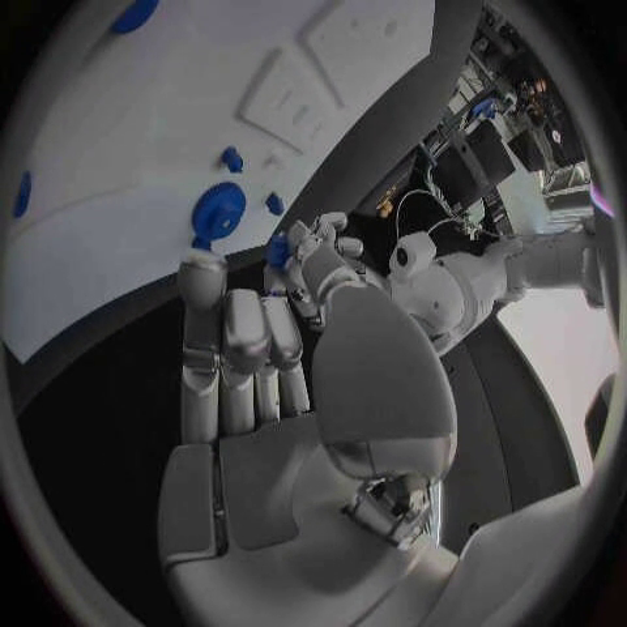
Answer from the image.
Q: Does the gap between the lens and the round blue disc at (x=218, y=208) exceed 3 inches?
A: yes
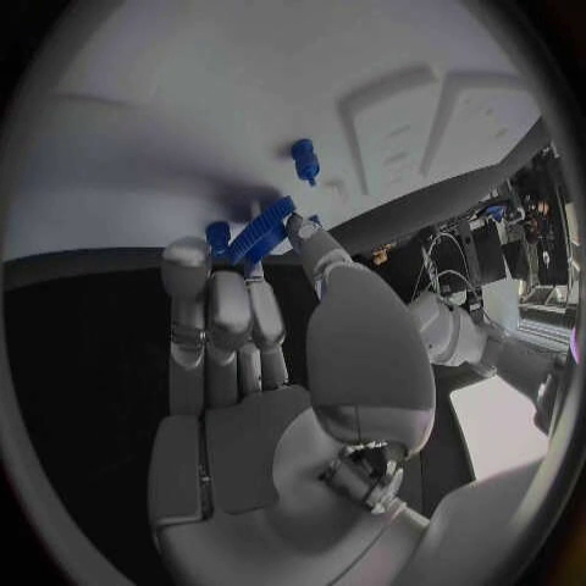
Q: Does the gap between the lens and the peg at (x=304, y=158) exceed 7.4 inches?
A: no
